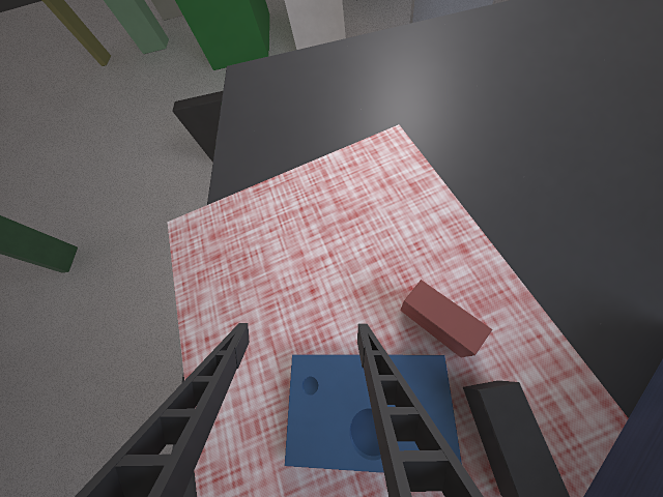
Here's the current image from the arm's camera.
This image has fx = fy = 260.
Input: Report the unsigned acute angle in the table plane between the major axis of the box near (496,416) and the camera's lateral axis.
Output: 80°
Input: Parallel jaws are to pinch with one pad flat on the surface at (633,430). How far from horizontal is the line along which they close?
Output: 0°
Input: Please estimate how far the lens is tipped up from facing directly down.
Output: 26°
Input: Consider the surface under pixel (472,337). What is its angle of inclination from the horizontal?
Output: 0°
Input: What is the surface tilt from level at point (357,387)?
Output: 0°
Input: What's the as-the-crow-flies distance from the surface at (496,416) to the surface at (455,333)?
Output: 2 inches
